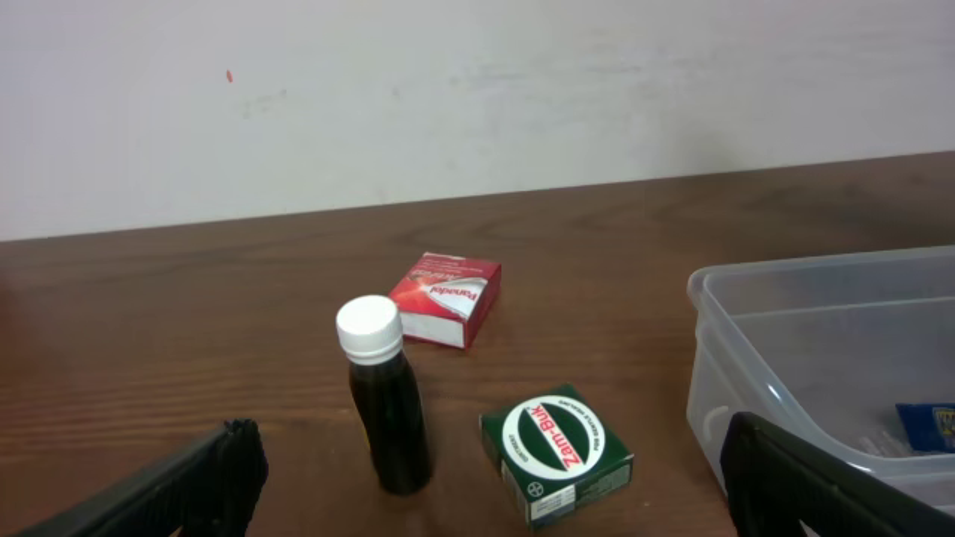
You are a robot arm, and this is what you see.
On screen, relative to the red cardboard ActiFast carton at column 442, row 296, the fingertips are lower.
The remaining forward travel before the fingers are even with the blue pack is 0.13 meters.
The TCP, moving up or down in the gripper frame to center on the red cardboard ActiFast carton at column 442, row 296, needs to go 0.11 meters down.
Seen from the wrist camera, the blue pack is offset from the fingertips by 0.24 meters right.
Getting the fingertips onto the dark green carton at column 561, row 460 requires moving 0.04 meters right, 0.13 meters down and 0.11 meters forward.
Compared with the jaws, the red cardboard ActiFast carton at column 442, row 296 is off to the left.
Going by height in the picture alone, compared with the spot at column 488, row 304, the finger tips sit lower.
